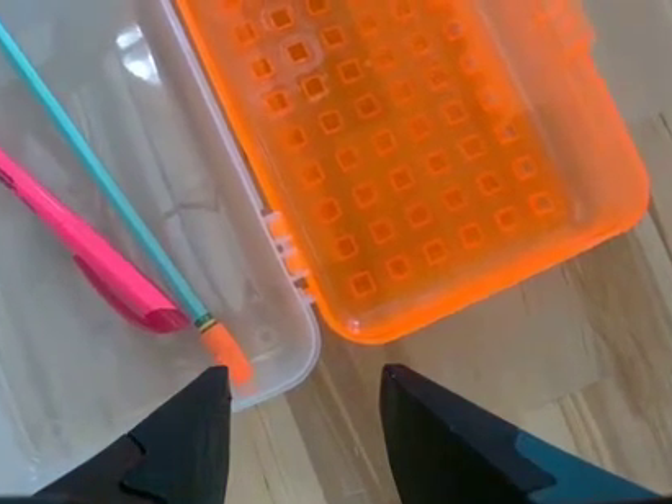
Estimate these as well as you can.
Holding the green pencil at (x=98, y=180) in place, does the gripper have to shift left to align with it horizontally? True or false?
true
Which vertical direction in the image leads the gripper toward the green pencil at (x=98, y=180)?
up
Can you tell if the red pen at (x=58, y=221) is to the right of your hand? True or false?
false
